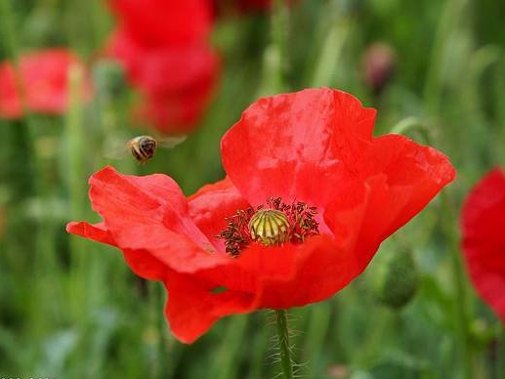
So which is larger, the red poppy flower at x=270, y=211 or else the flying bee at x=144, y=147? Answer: The red poppy flower
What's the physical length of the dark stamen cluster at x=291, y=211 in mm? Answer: 21 millimeters
